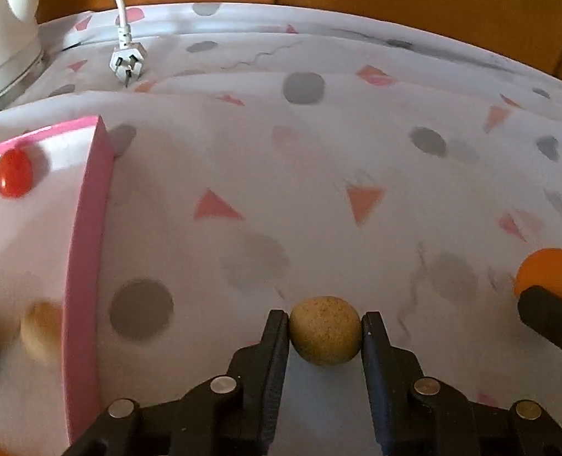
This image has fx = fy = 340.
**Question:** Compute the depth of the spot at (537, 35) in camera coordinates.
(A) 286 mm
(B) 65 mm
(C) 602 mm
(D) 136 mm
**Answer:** (A)

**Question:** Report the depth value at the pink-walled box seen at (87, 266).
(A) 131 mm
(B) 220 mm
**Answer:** (A)

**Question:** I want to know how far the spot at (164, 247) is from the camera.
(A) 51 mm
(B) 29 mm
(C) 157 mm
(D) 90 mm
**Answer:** (C)

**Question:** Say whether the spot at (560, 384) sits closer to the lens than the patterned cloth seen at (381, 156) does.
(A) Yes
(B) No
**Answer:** (A)

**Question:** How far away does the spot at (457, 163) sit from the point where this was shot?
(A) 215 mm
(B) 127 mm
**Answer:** (A)

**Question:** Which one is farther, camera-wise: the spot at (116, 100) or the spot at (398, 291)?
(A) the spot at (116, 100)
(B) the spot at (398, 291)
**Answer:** (A)

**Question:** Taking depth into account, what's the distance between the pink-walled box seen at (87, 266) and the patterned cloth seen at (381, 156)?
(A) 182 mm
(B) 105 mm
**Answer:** (A)

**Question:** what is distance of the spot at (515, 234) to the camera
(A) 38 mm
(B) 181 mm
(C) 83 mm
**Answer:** (B)

